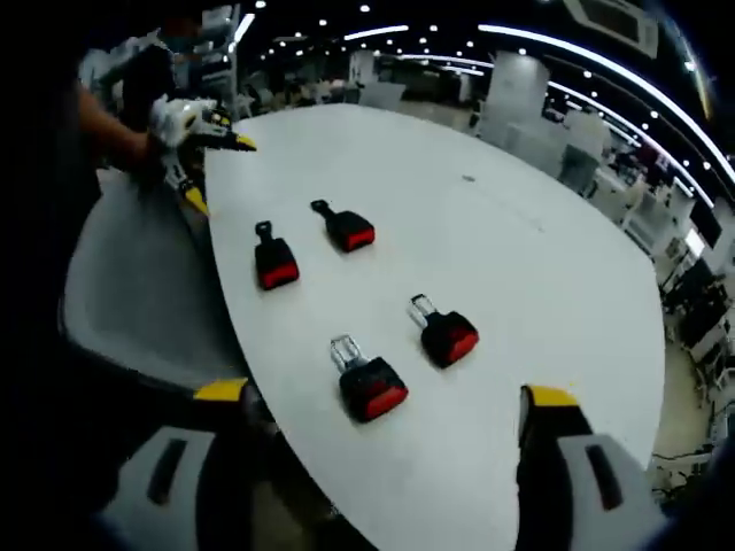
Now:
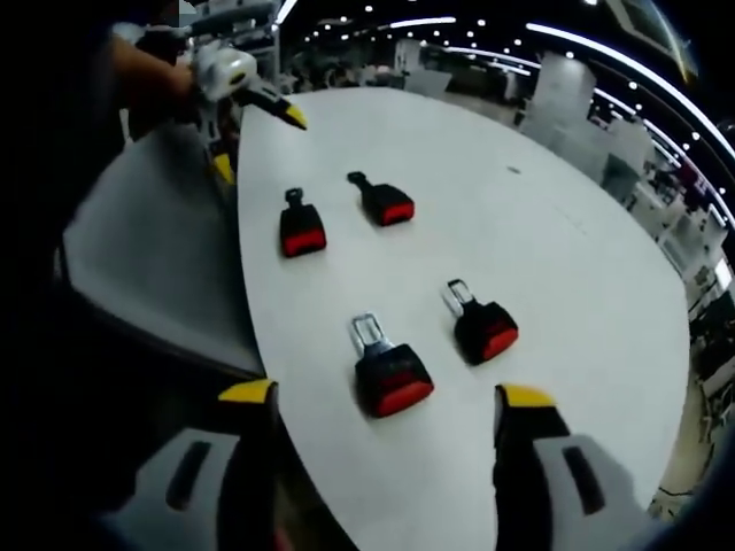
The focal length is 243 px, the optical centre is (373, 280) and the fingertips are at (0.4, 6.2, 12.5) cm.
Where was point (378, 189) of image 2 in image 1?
[340, 217]
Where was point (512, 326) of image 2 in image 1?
[472, 331]
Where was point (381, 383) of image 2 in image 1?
[363, 392]
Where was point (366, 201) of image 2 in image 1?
[331, 229]
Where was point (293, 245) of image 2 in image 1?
[270, 279]
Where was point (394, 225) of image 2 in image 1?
[358, 250]
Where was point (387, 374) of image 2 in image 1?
[367, 384]
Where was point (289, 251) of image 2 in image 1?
[267, 285]
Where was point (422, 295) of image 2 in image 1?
[389, 311]
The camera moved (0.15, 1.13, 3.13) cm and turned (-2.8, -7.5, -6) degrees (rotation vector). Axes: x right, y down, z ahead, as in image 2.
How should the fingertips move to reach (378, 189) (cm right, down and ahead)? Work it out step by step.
In image 1: (340, 217)
Lens distortion: too large to triangulate
Depth by eye ≈ 31.8 cm
Right of the camera ≈ 0.6 cm
Down from the camera ≈ -12.5 cm
From the fingertips = (right, down, depth) − fingertips = (0.6, -12.5, 31.8) − (0.4, 6.2, 12.5) = (0.2, -18.7, 19.3) cm
Between the fingers? no
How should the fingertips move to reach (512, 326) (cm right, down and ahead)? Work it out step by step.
In image 1: (472, 331)
Lens distortion: too large to triangulate
Depth by eye ≈ 19.0 cm
Right of the camera ≈ 12.5 cm
Down from the camera ≈ 4.1 cm
From the fingertips = (right, down, depth) − fingertips = (12.5, 4.1, 19.0) − (0.4, 6.2, 12.5) = (12.1, -2.1, 6.5) cm
Between the fingers? no
